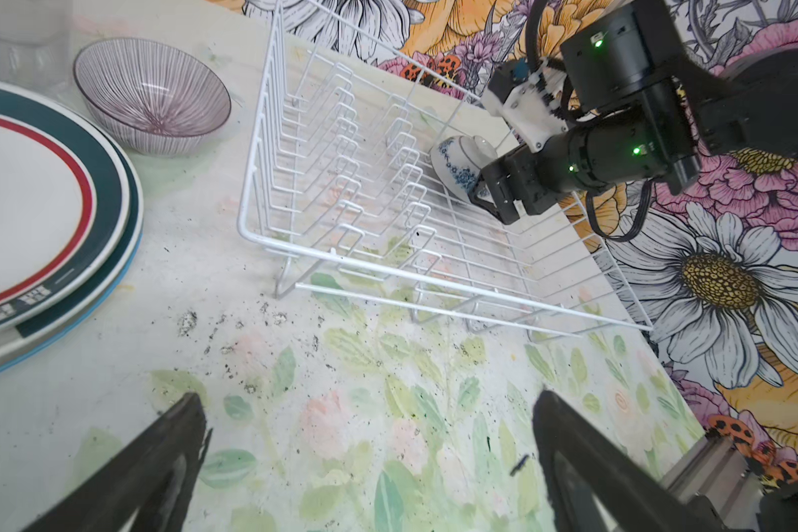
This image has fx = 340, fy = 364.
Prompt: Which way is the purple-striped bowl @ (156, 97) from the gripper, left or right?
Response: left

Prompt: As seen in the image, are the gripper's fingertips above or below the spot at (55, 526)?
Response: above

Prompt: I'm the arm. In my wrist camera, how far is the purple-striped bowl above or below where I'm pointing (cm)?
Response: 4.3 up

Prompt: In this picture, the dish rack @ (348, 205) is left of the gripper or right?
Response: left

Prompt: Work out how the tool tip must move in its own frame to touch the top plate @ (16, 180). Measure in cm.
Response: 23.3 to the left, 1.1 up, 15.2 forward

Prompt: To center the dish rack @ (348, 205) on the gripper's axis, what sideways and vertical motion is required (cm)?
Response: 2.2 to the left, 7.1 down

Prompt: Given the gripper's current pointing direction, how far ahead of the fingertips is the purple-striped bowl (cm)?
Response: 28.1

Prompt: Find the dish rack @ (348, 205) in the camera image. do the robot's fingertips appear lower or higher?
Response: lower

